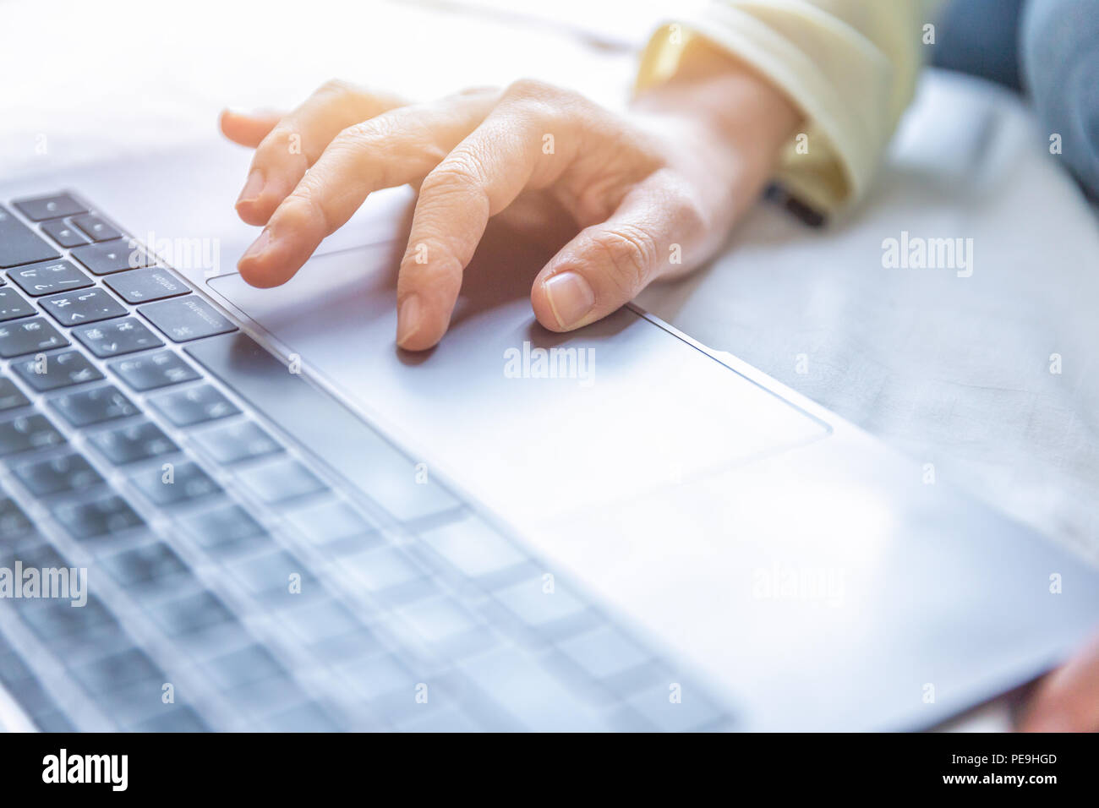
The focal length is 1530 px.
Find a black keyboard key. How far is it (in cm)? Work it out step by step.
Position in the image: (68, 619)
Edges: (24, 620), (113, 617)
Size in pixels = √((113 - 24)² + (620 - 617)²) = 89 px
True size ≈ 1.7 cm
Depth = focal length × true size / size in pixels = 1530 × 1.7 / 89 = 29.2 cm
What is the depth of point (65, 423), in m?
0.33
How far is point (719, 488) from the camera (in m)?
0.33
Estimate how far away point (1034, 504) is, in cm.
35.8
